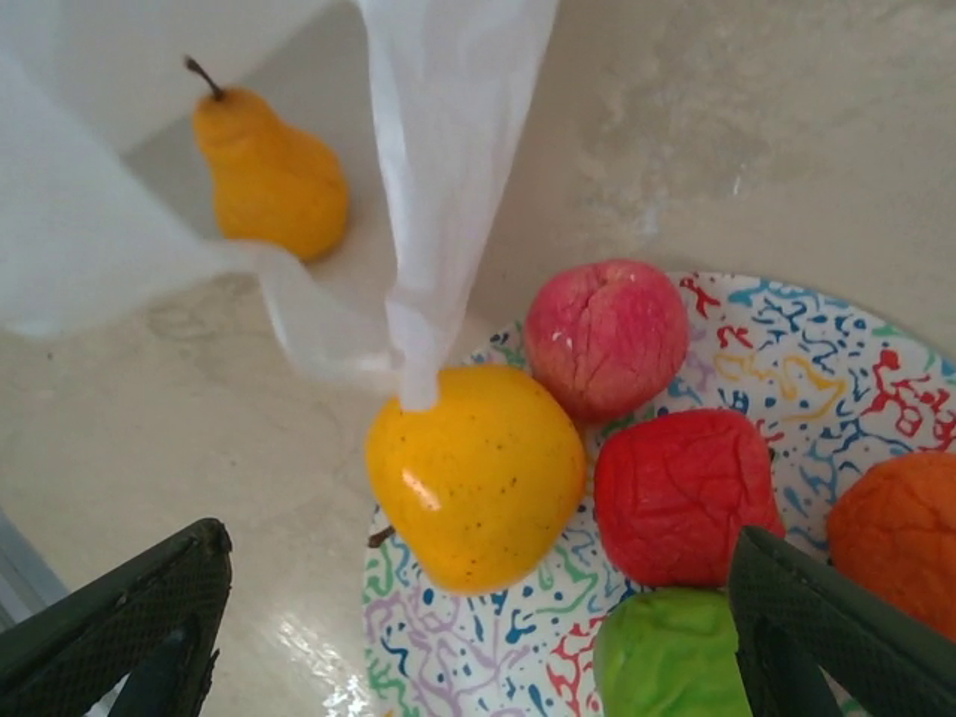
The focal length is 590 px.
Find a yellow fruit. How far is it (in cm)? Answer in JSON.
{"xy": [277, 178], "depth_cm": 26.6}
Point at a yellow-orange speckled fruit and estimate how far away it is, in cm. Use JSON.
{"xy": [475, 477], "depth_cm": 18.0}
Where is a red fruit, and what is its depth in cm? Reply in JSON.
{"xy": [681, 478], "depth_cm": 18.0}
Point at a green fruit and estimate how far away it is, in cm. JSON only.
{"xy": [665, 646], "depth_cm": 16.5}
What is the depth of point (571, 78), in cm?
31.3
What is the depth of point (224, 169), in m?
0.26
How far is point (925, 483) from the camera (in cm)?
16.8
